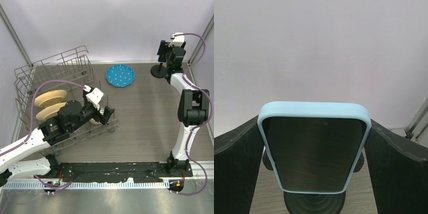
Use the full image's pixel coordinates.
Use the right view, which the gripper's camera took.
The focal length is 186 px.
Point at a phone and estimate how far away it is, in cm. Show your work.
Position in the image: (315, 152)
Edge pixels: (265, 146), (362, 148)
Size in the image = √((362 − 265)² + (148 − 146)²) = 97 px
True size ≈ 7.2 cm
Depth = focal length × true size / size in the image = 186 × 7.2 / 97 = 13.8 cm
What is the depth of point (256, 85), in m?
0.305
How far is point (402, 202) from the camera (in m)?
0.081
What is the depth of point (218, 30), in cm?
22.9
